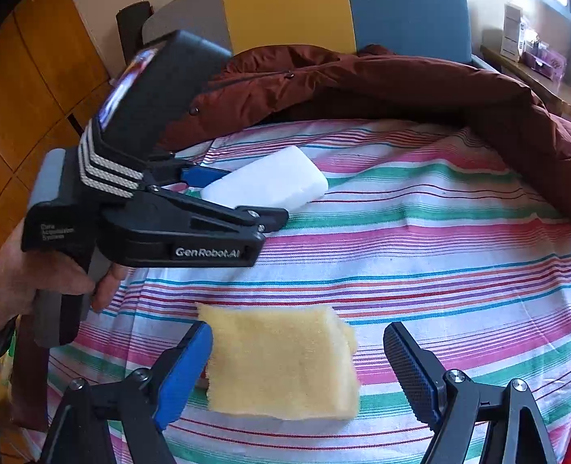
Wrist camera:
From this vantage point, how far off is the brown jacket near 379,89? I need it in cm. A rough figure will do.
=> The brown jacket near 379,89 appears at a camera distance of 24 cm.
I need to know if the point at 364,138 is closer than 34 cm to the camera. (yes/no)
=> Yes.
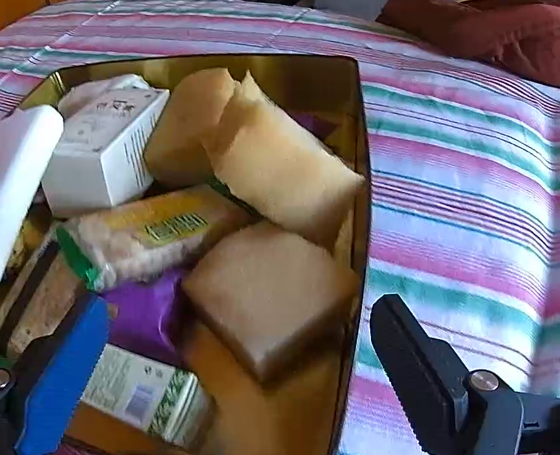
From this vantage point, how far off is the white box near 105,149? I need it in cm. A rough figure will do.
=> The white box near 105,149 appears at a camera distance of 20 cm.
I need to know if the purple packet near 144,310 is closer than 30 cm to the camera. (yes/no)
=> Yes.
